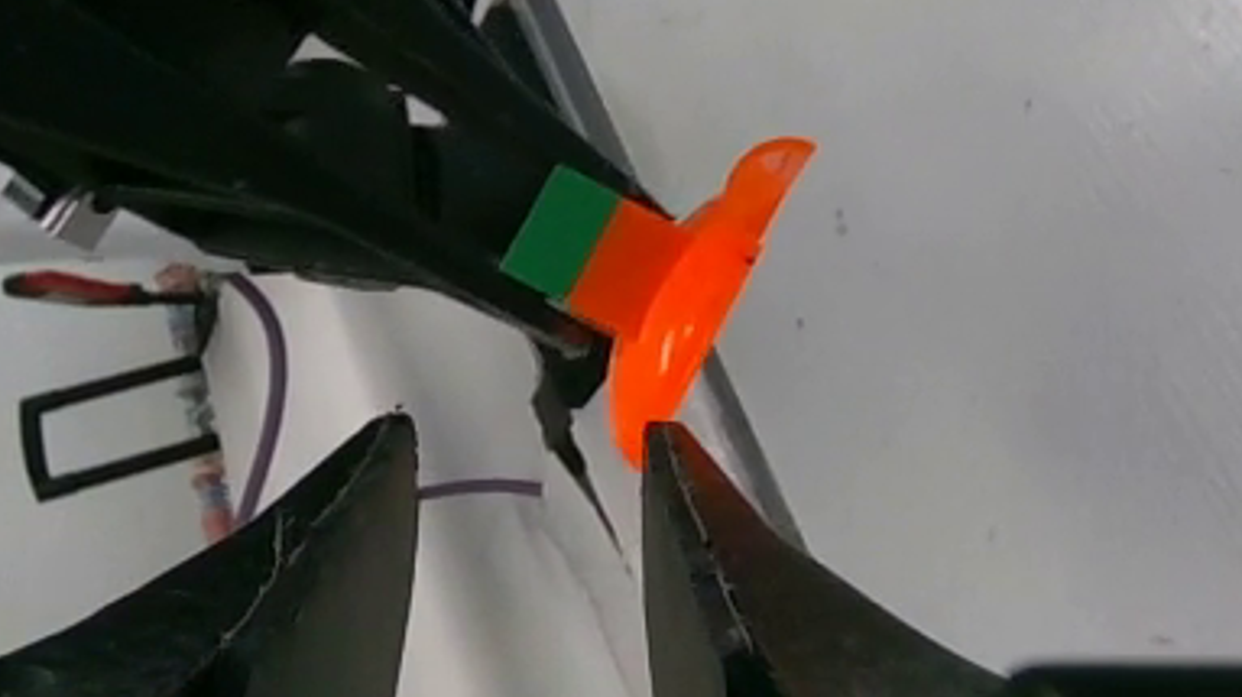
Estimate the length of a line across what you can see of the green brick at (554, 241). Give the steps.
Actual size ≈ 1.5 cm
Opposite edges: (531, 284), (588, 182)
Apparent size = sqrt((588 - 531)^2 + (284 - 182)^2) = 117 px
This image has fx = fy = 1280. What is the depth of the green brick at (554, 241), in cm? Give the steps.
Distance = focal length * actual size / apparent size = 1280 * 1.5 / 117 = 16.4 cm
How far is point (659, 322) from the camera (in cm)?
16.1
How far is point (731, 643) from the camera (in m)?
0.083
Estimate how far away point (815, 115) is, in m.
0.442
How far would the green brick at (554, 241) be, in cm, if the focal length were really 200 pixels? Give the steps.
Distance = focal length * actual size / apparent size = 200 * 1.5 / 117 = 2.6 cm
